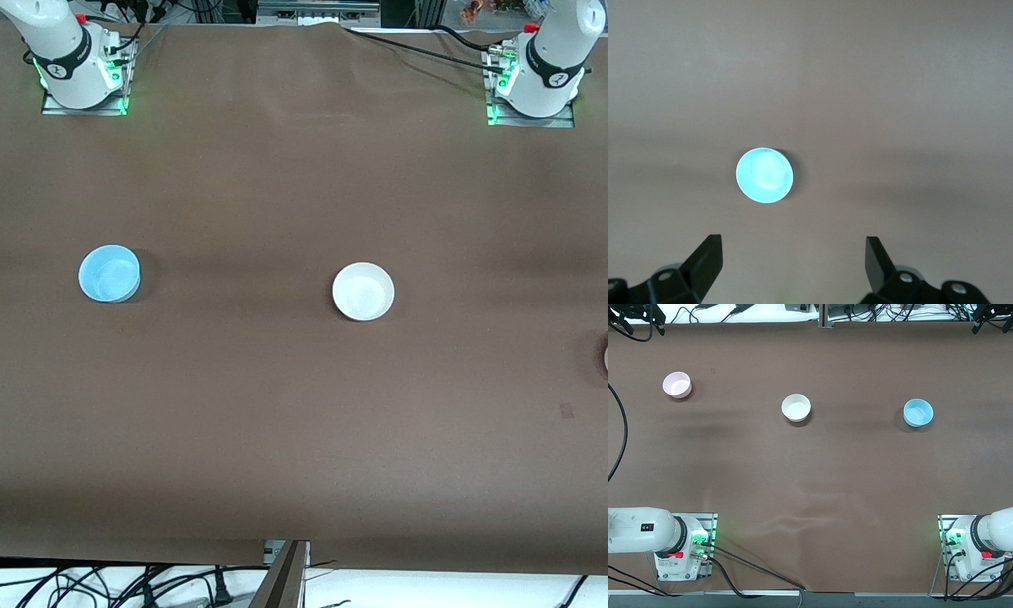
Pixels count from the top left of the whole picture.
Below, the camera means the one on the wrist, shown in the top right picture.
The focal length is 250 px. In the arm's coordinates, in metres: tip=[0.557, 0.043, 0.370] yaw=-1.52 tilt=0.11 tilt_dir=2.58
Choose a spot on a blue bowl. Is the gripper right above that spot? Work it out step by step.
Blue bowl: at (765, 175)
Spot straight below the gripper: (816, 145)
Offset right in the image: about -0.113 m
Offset up in the image: about -0.068 m
Image right, in the arm's axes = (cos(yaw), sin(yaw)) = (cos(-1.52), sin(-1.52)) = (0.051, -0.999)
Image up, in the arm's axes = (-sin(yaw), cos(yaw)) = (0.999, 0.051)
Move = offset right * image right + offset up * image up = -0.113 * (0.051, -0.999) + (-0.068) * (0.999, 0.051) = (-0.074, 0.109) m
Goal = tip + move = (0.557, 0.043) + (-0.074, 0.109) = (0.483, 0.152) m
Length of the move = sqrt((-0.074)^2 + 0.109^2) = 0.132 m
Lined up (within 0.02 m)? 0.132 >= 0.02, so no
